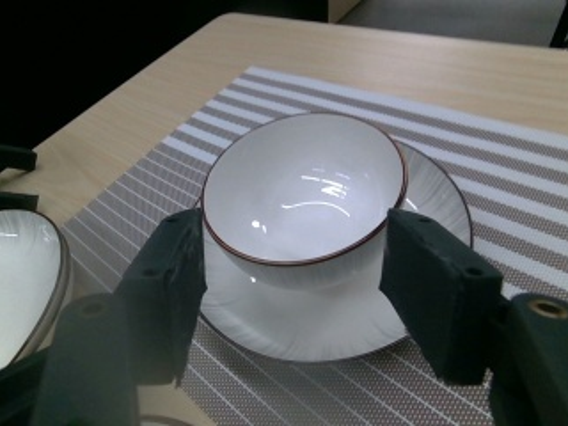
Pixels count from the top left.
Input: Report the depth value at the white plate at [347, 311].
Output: ~23.6 cm
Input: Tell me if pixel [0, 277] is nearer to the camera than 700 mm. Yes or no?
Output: yes
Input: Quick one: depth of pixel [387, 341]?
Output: ~19.5 cm
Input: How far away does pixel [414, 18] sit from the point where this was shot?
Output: ~177.7 cm
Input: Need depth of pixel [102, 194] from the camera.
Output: ~36.1 cm
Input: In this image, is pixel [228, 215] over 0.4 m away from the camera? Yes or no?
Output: no
